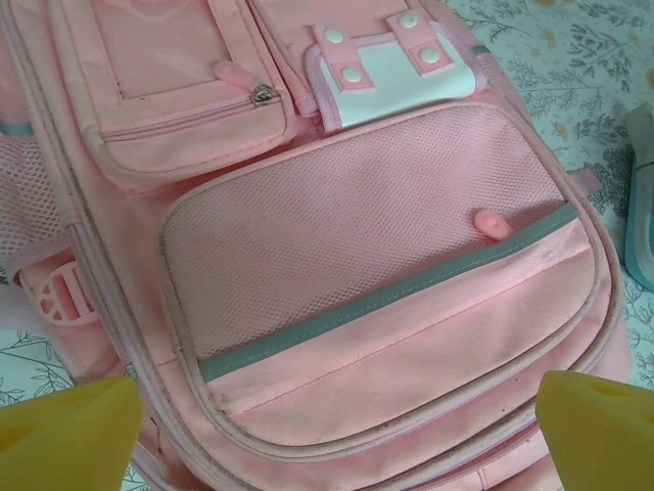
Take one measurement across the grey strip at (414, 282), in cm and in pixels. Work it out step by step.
Actual size: about 21.0 cm
Edge pixels: (201, 373), (577, 213)
Apparent size = sqrt((577 - 201)^2 + (373 - 213)^2) = 409 px
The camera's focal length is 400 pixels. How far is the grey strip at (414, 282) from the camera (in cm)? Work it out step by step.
Depth = focal length * actual size / apparent size = 400 * 21.0 / 409 = 20.5 cm
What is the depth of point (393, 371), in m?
0.189
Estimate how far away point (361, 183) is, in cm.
22.1
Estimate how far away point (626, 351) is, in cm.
22.5
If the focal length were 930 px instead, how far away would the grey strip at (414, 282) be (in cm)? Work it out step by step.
Depth = focal length * actual size / apparent size = 930 * 21.0 / 409 = 47.8 cm
